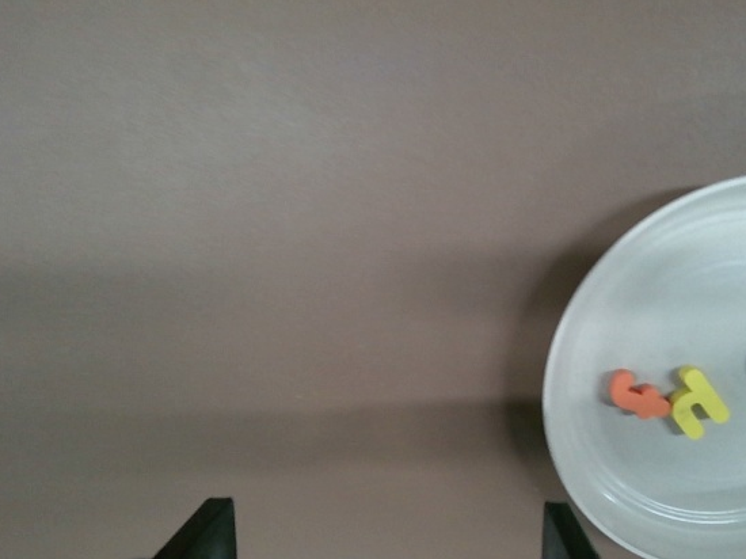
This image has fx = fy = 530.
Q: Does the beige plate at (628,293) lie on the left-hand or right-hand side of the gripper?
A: Relative to the gripper, the beige plate at (628,293) is on the right.
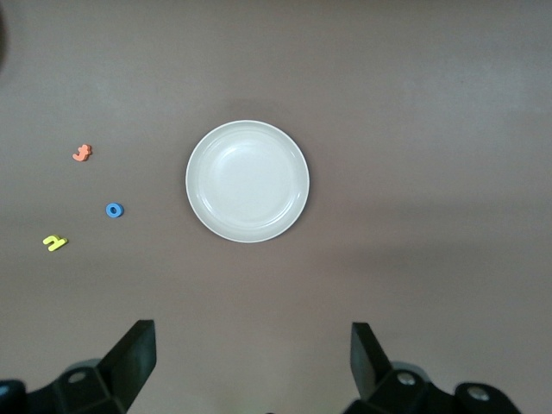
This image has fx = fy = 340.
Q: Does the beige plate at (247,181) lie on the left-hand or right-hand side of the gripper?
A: Relative to the gripper, the beige plate at (247,181) is on the left.
